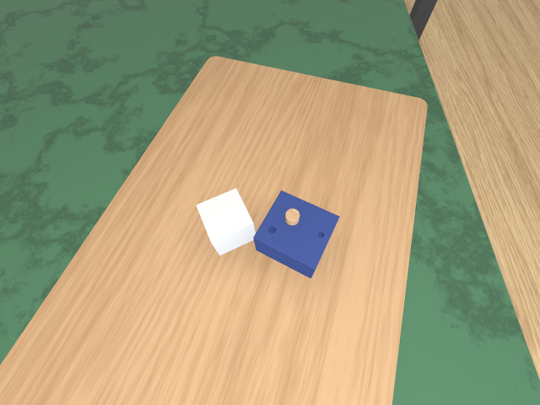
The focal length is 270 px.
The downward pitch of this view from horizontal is 63°.
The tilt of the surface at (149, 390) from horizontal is 0°.
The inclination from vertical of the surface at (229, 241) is 0°.
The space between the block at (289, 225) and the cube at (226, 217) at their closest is 6 millimeters.
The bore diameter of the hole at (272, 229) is 7 millimeters.
